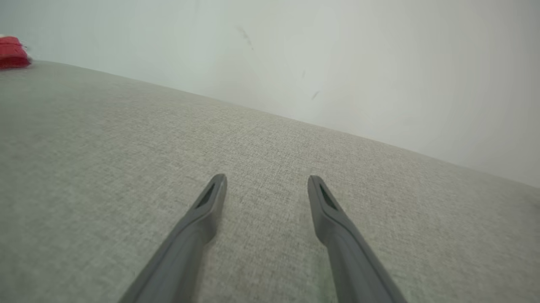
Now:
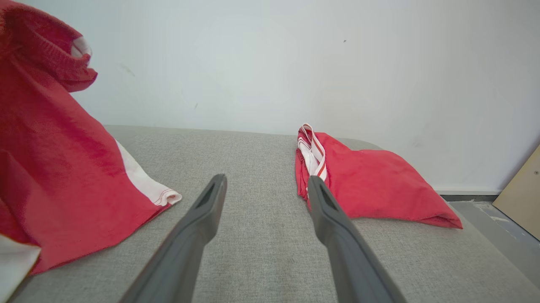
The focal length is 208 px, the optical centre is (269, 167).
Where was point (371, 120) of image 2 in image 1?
out of view
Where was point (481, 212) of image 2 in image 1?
out of view
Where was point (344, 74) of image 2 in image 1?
out of view
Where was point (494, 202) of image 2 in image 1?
out of view
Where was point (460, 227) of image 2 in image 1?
out of view
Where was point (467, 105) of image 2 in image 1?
out of view
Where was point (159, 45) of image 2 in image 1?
out of view
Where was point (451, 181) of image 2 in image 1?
out of view
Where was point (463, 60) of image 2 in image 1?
out of view
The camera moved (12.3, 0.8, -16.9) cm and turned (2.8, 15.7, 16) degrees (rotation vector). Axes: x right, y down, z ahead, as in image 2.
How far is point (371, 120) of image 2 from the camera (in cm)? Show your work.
In image 1: out of view, so can't triangulate
Depth ≈ 63.2 cm
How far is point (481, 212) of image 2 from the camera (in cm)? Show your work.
In image 1: out of view, so can't triangulate
Depth ≈ 83.9 cm
